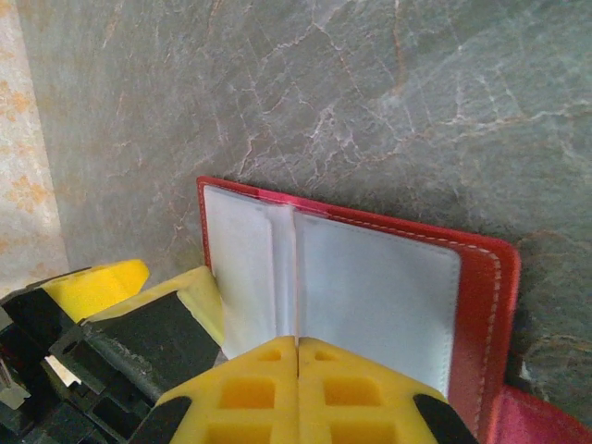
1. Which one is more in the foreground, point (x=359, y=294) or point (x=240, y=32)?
point (x=359, y=294)
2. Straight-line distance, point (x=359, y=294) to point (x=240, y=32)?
about 0.120 meters
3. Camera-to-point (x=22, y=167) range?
about 0.562 meters
